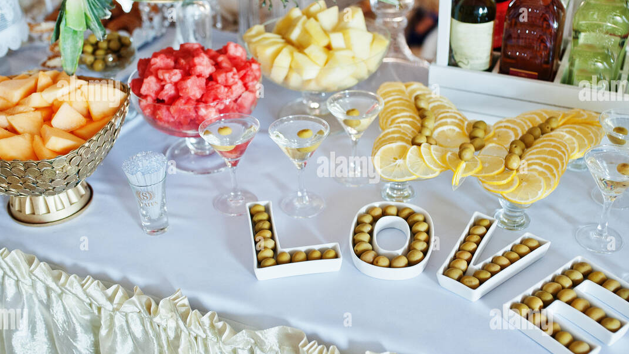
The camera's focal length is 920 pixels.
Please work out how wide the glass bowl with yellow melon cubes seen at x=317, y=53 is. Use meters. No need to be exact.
0.2 metres.

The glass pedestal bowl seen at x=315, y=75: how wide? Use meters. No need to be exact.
0.2 metres.

